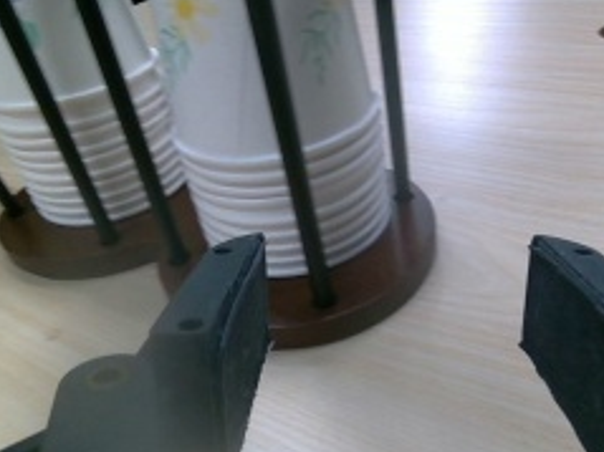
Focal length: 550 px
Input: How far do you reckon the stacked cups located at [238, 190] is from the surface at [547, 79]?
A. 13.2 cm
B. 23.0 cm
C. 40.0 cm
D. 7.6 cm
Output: B
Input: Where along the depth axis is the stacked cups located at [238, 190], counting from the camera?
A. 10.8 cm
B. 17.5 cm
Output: B
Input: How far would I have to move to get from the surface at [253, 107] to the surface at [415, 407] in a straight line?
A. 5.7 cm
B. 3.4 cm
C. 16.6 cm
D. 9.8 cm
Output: D
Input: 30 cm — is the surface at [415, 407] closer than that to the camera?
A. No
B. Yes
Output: B
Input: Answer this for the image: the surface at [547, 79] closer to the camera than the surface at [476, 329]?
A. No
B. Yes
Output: A
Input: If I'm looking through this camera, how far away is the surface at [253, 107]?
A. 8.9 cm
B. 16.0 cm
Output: B
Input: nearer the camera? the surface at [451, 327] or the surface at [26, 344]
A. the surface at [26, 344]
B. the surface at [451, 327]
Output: B
